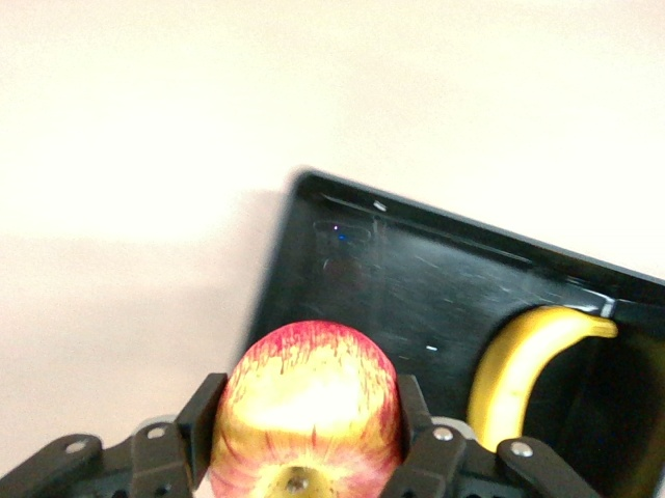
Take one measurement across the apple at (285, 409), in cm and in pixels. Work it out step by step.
Physical size ≈ 6.1 cm
Endpoints: (217, 409), (400, 409)
Size in pixels = 400 − 217 = 183 px
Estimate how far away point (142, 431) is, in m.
0.11
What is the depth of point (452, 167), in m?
0.37
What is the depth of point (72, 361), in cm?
39.3
